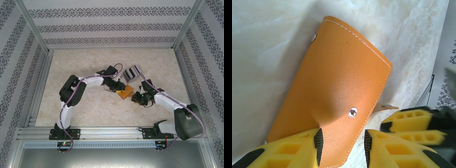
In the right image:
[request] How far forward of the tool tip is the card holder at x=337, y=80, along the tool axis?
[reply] 1.1 centimetres
